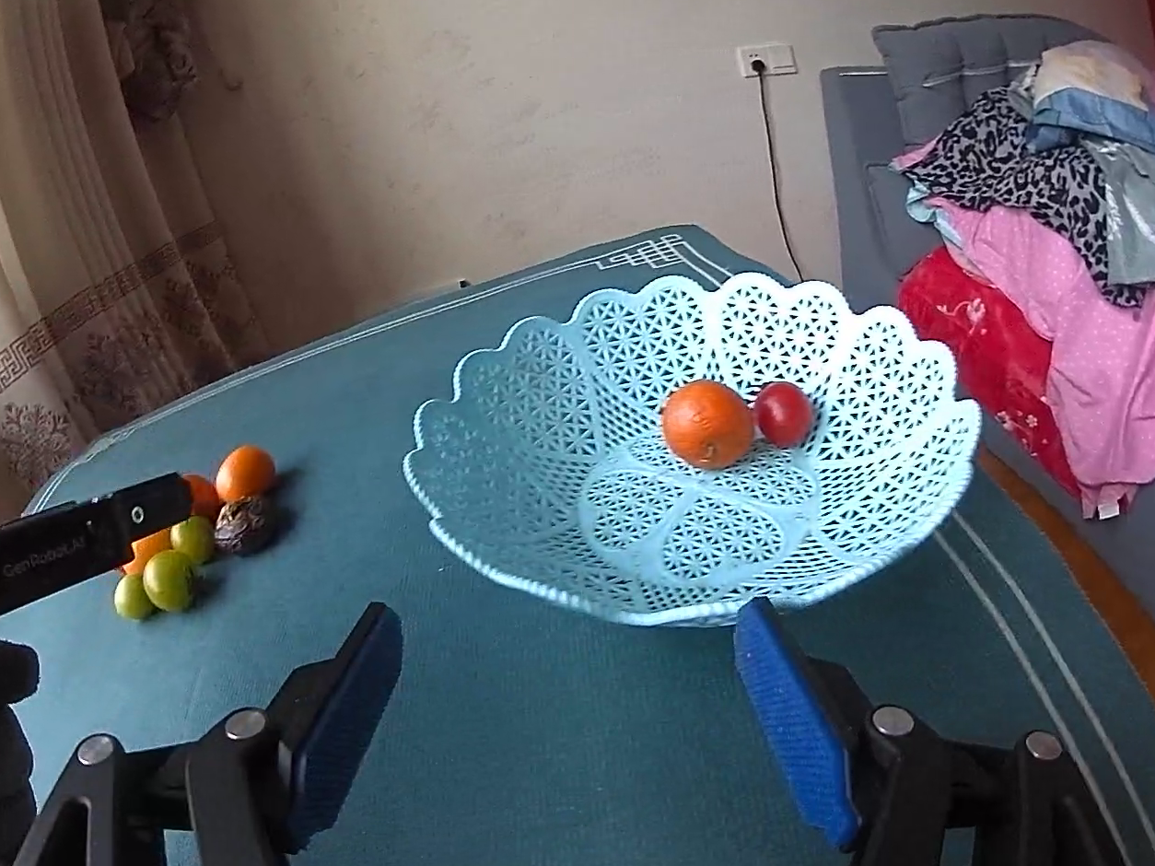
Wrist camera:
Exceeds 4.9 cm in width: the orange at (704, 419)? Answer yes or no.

no

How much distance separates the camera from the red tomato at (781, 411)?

Judging by eye, the red tomato at (781, 411) is 23.5 cm from the camera.

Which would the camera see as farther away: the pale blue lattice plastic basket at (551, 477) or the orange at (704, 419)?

Of the pair the pale blue lattice plastic basket at (551, 477) and the orange at (704, 419), the one farther out is the pale blue lattice plastic basket.

